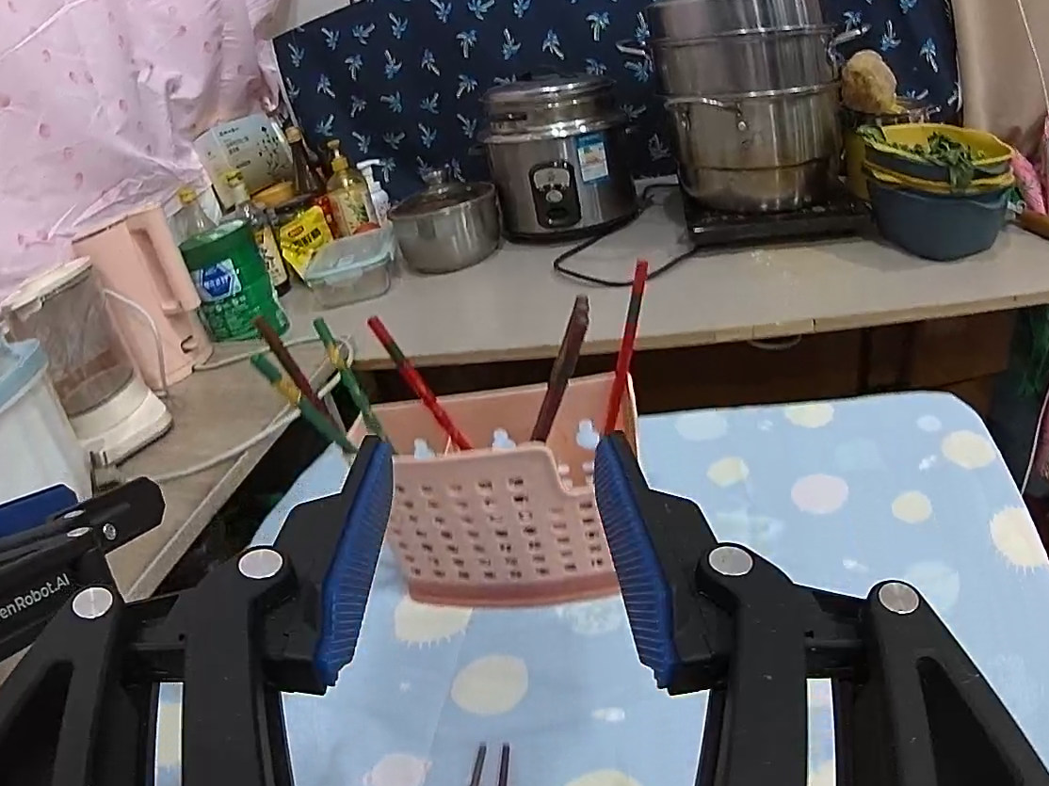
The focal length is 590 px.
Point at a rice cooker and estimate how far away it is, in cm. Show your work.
Pixel: (555, 132)
Opposite edges: (544, 75), (571, 238)
Span in pixels = √((571 - 544)² + (238 - 75)²) = 165 px
Physical span ≈ 26.4 cm
Distance from the camera = focal length × physical span / span in pixels = 590 × 26.4 / 165 = 94.4 cm
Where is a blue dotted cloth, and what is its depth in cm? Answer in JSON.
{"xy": [858, 492], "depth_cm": 37.8}
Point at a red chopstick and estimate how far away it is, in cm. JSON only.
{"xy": [638, 280], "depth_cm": 35.8}
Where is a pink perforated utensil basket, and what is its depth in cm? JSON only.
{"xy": [487, 527], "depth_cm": 35.6}
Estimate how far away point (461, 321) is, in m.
0.77
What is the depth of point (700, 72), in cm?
70.9
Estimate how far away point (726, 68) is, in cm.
68.1
